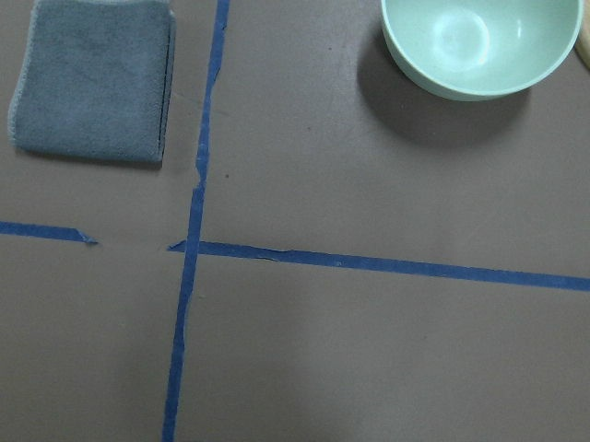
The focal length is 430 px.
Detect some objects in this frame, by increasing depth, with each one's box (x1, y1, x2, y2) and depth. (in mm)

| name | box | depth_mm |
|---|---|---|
| blue tape | [168, 241, 590, 291] | 326 |
| gray folded cloth | [8, 0, 175, 162] | 328 |
| blue tape | [162, 0, 230, 442] | 330 |
| blue tape | [0, 221, 98, 244] | 330 |
| mint green bowl | [382, 0, 584, 101] | 333 |

